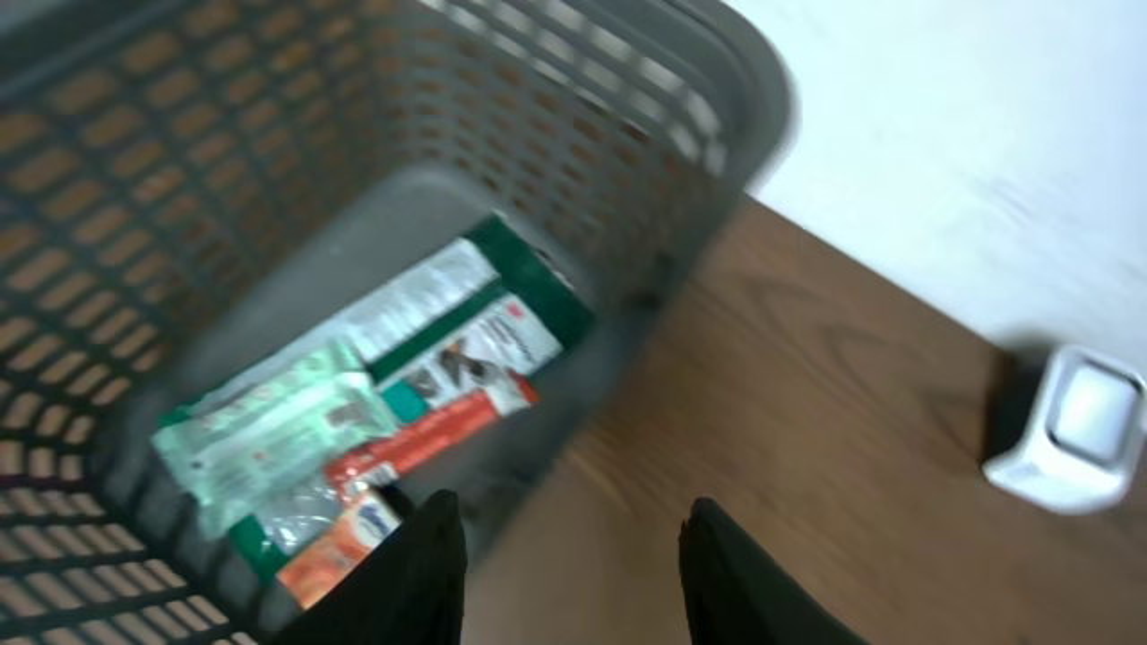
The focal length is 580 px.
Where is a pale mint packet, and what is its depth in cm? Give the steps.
Position in the image: (244, 450)
Edges: (248, 390), (302, 481)
Apparent size = √((302 - 248)² + (481 - 390)²) = 106 px
Actual size ≈ 7.3 cm
Distance = focal length × actual size / apparent size = 580 × 7.3 / 106 = 39.9 cm
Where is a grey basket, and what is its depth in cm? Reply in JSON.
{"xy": [257, 146], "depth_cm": 37.5}
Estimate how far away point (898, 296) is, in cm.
60.3
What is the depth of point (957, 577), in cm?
49.0
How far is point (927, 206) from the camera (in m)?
0.520
